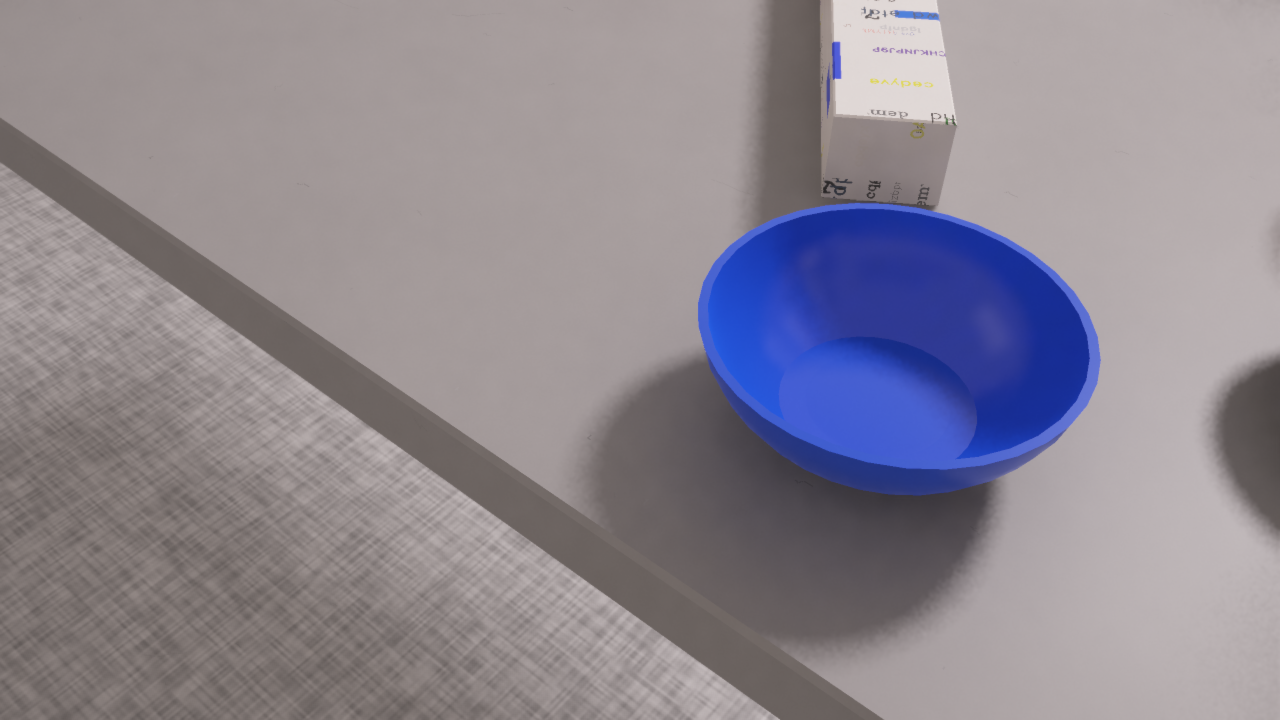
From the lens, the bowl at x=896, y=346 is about 15 inches away.
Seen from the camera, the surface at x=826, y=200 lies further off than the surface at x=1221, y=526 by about 4 inches.
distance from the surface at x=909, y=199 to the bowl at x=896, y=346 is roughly 3 inches
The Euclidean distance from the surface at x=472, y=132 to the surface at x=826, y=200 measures 6 inches.
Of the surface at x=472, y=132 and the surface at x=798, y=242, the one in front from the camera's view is the surface at x=798, y=242.
